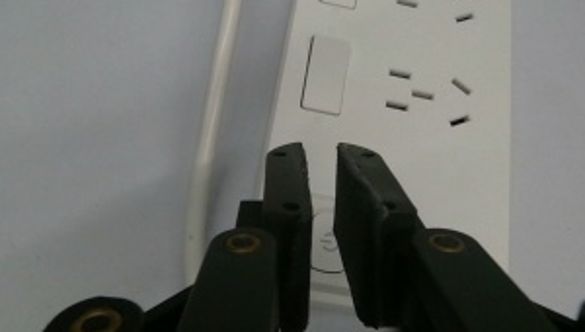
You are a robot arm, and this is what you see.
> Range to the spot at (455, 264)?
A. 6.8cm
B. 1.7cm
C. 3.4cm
A
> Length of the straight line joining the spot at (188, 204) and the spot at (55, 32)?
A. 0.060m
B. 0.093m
B
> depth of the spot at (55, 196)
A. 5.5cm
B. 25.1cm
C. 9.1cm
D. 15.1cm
D
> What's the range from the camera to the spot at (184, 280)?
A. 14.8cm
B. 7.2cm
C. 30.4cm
A
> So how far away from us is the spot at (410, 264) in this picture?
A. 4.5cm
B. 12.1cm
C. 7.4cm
C
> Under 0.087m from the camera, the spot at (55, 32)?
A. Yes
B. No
B
